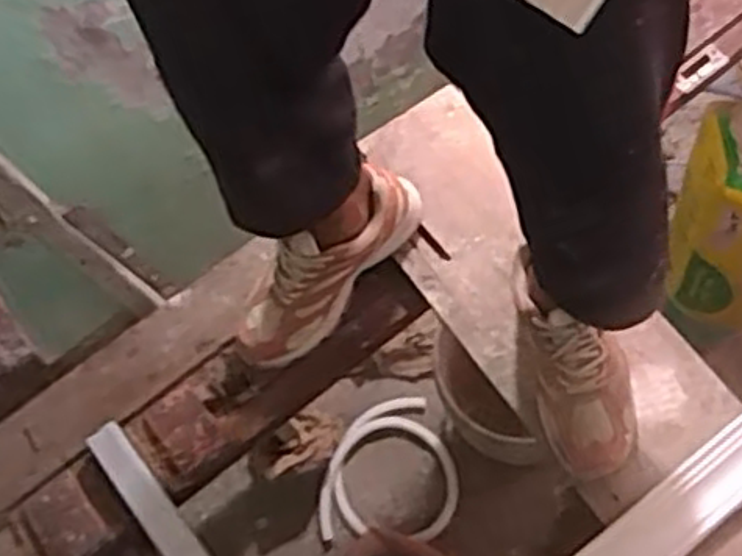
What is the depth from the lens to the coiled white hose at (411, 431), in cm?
186.9
